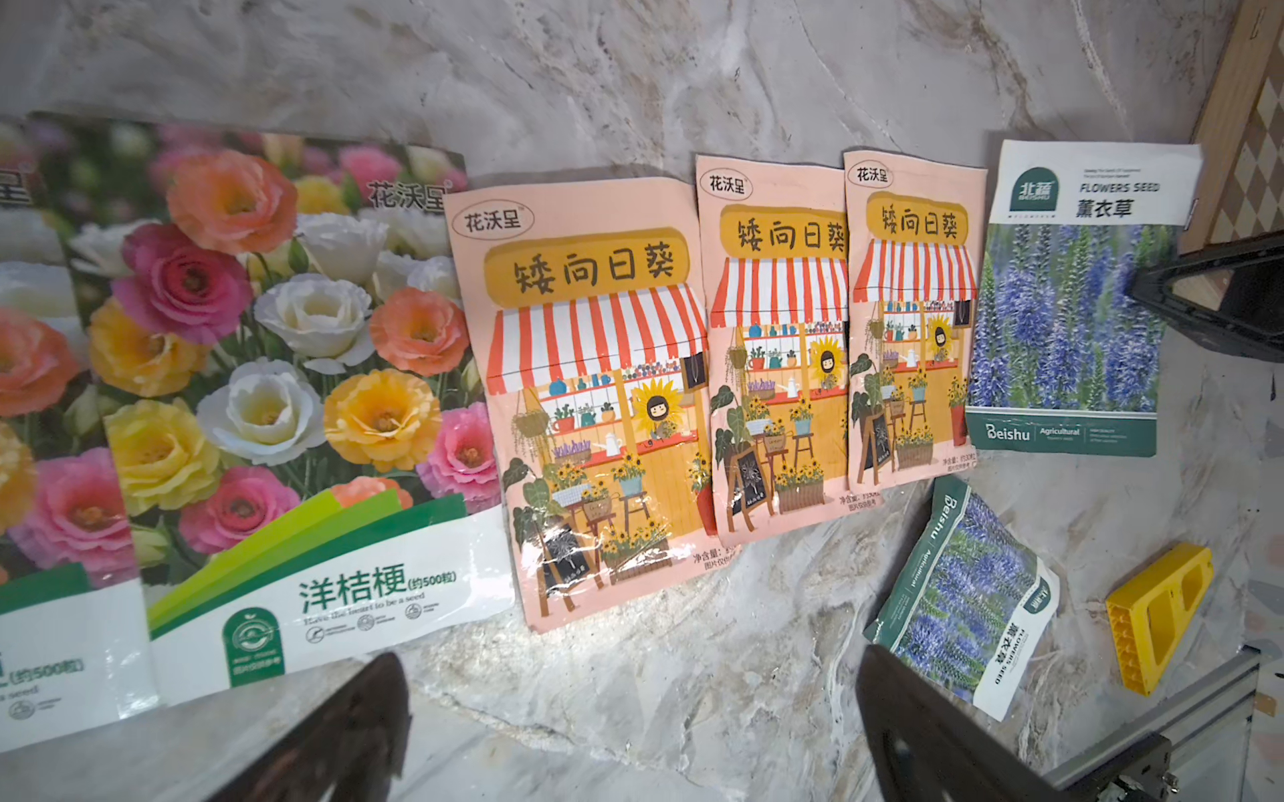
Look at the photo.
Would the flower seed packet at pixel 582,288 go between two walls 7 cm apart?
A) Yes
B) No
B
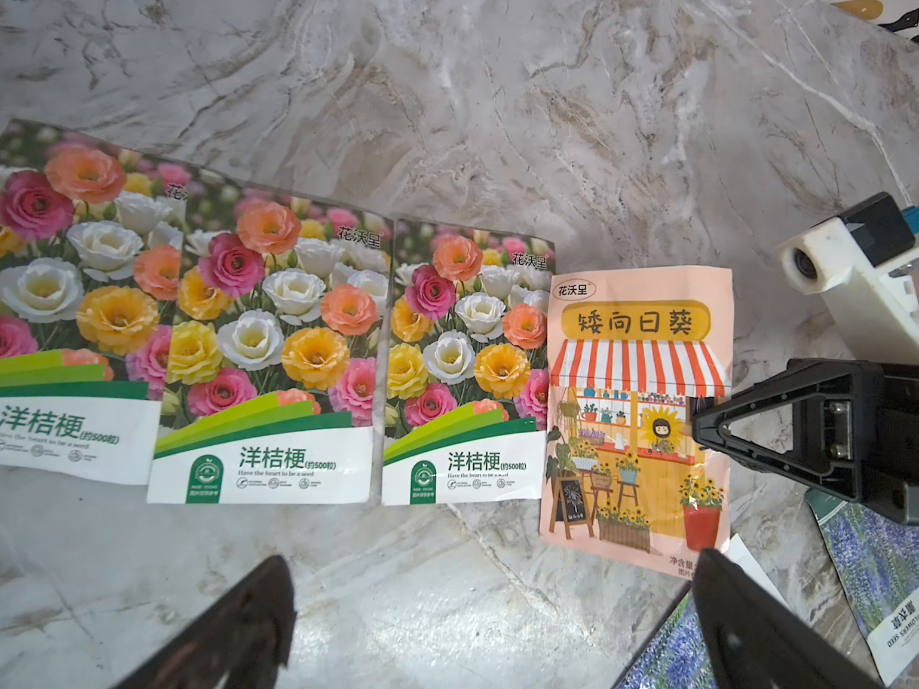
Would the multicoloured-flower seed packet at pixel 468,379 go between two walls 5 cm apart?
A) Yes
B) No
B
